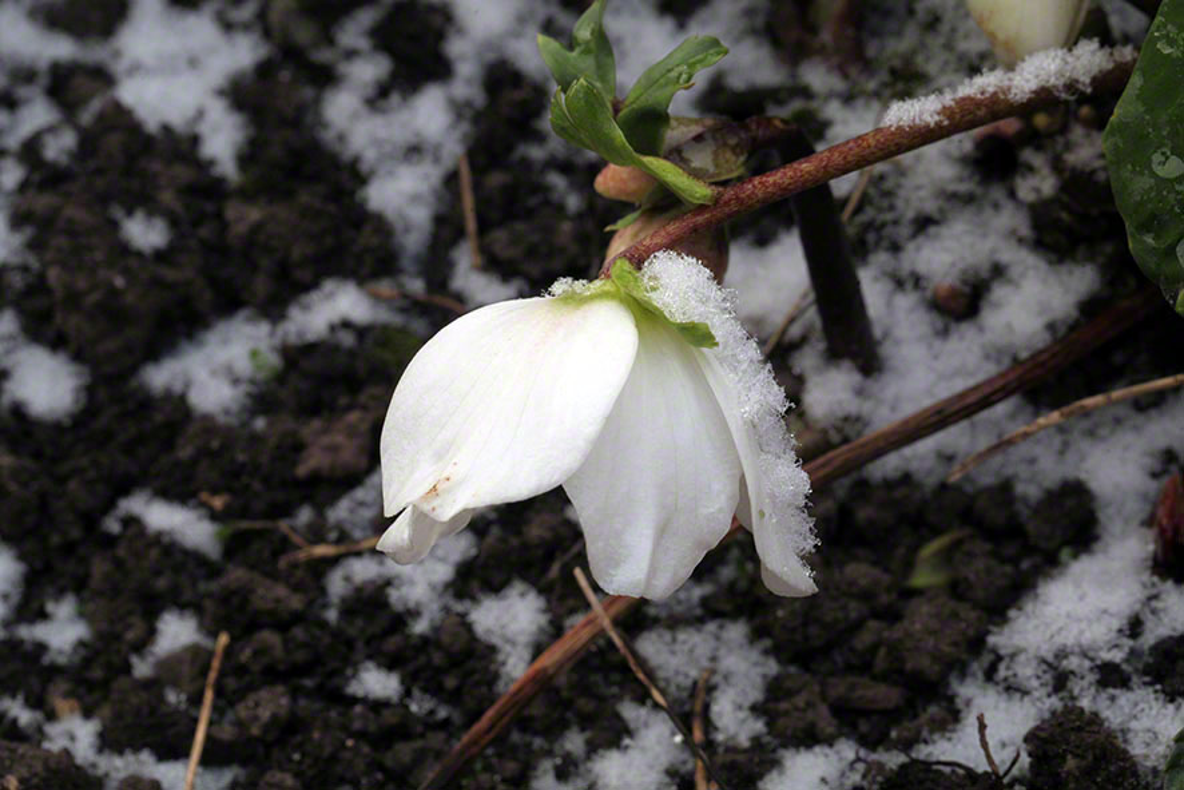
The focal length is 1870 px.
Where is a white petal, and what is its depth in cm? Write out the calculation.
Position in the image: (658, 472)
Opposite edges: (639, 595), (676, 336)
Apparent span = √((676 − 639)² + (595 − 336)²) = 262 px
Actual span ≈ 3.2 cm
Depth = focal length × actual span / apparent span = 1870 × 3.2 / 262 = 22.8 cm
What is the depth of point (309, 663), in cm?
31.6
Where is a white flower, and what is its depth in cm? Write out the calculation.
Position in the image: (603, 429)
Opposite edges: (390, 405), (791, 449)
Apparent span = √((791 − 390)² + (449 − 405)²) = 403 px
Actual span ≈ 4.9 cm
Depth = focal length × actual span / apparent span = 1870 × 4.9 / 403 = 22.7 cm
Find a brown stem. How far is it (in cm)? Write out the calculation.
Position in the image: (862, 157)
Opposite edges: (622, 253), (1131, 60)
Apparent span = √((1131 − 622)² + (253 − 60)²) = 544 px
Actual span ≈ 7.3 cm
Depth = focal length × actual span / apparent span = 1870 × 7.3 / 544 = 25.1 cm
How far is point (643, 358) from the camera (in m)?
0.230
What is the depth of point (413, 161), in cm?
37.4
